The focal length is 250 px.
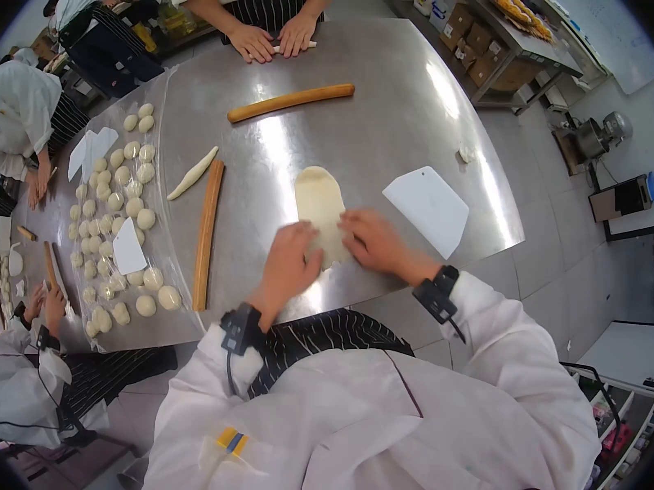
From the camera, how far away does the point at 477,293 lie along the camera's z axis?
0.316 metres

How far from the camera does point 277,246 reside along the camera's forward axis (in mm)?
387

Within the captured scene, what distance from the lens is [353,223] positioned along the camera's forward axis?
1.351 feet

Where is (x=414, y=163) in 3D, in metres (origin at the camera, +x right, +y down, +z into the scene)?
(0.188, -0.175, 0.496)

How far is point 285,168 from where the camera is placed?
492 mm

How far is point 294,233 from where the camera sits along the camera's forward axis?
15.73 inches

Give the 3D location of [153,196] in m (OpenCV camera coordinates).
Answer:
(-0.397, -0.110, 0.468)

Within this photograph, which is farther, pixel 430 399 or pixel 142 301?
pixel 142 301

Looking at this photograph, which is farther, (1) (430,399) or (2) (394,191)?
(2) (394,191)

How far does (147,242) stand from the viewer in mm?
458

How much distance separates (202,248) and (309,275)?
23.0cm

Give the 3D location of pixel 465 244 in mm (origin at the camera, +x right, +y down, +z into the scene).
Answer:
(298, -1, 485)

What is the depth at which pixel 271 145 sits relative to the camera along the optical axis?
0.499 metres

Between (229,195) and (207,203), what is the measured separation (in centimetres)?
5.1

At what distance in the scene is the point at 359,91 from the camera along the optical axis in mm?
513

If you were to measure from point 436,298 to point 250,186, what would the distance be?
39.6 centimetres

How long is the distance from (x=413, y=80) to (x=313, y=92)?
0.275m

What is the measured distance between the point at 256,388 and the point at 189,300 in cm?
22.5

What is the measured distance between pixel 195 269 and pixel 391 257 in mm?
366

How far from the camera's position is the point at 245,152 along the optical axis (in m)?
0.492
